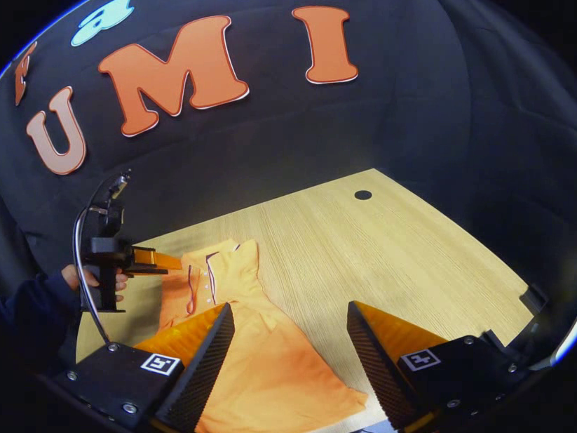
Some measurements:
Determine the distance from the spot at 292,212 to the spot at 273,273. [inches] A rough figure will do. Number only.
9
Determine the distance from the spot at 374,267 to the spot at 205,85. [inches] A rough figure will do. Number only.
24
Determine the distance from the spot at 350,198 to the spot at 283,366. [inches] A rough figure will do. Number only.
21
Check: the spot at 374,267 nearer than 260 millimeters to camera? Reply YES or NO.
NO.
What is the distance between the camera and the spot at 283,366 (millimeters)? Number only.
276
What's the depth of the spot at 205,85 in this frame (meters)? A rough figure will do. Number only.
0.43
